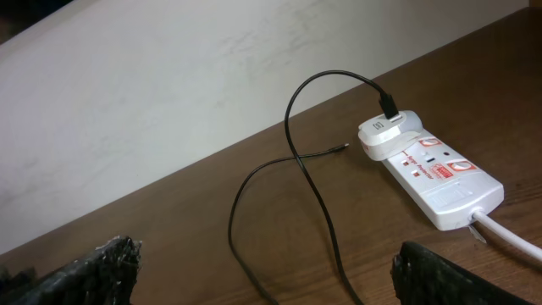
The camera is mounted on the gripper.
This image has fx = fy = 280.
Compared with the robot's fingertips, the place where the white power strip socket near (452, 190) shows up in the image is higher.
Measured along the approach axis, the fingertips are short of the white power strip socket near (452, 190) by 15 centimeters.
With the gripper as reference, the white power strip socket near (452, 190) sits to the right.
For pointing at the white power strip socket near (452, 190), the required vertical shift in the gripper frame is down.
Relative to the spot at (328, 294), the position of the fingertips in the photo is higher.
